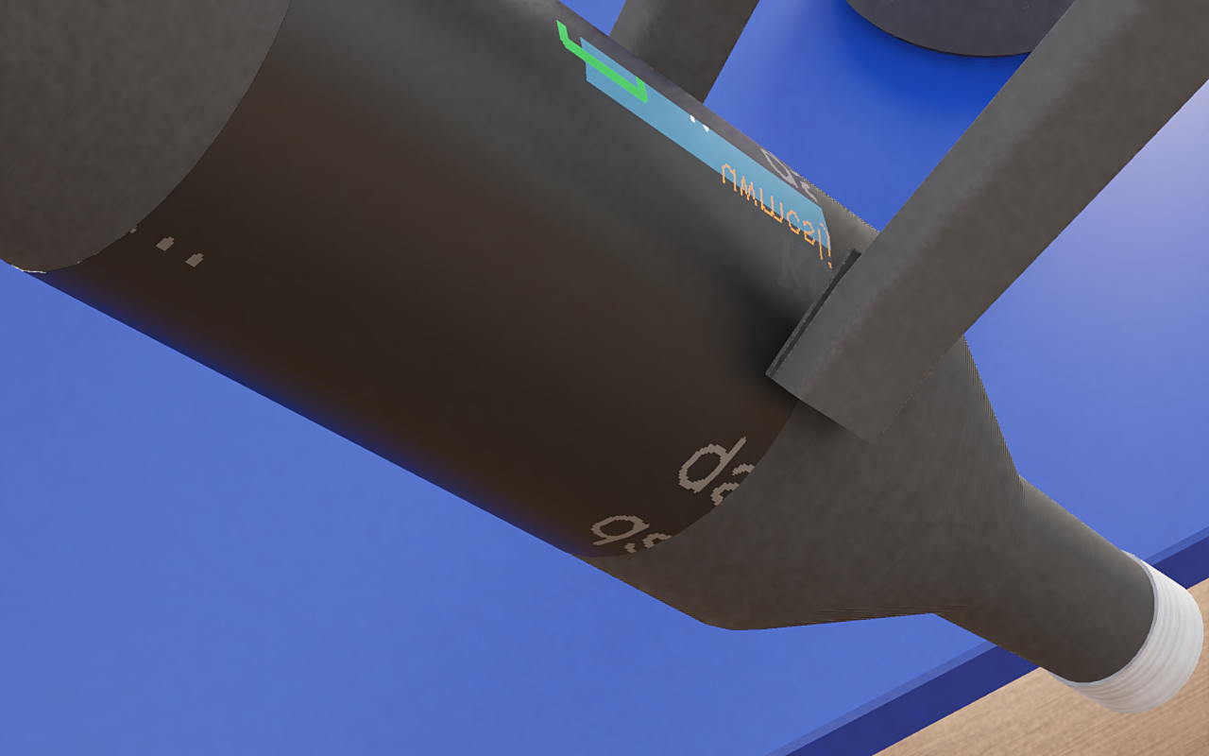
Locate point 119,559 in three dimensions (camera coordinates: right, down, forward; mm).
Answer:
(-147, 55, 727)

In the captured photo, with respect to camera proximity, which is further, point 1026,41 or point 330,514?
point 1026,41

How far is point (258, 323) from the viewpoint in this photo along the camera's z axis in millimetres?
336

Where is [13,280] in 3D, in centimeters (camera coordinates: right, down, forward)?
(-20.1, -3.3, 81.5)

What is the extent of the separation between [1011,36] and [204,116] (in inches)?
25.81

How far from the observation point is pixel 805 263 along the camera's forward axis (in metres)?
0.38

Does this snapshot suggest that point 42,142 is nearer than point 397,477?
Yes

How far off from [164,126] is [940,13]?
2.122 ft

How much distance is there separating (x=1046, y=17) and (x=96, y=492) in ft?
1.35

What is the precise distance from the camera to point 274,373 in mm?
348

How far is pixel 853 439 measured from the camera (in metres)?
0.39

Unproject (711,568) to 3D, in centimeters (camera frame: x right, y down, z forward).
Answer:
(1.8, 3.1, 39.5)

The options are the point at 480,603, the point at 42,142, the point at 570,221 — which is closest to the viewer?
the point at 42,142

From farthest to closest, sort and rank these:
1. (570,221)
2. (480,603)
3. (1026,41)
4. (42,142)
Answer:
(1026,41), (480,603), (570,221), (42,142)

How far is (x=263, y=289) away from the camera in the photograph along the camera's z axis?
0.33 meters

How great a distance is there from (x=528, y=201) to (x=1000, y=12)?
60.8cm

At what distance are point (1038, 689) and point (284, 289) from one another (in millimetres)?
1221

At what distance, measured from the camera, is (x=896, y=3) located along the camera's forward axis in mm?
925

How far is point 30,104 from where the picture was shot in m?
0.30

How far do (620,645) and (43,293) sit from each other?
243 mm

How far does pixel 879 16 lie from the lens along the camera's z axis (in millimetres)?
935

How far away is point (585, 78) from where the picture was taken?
35.2cm
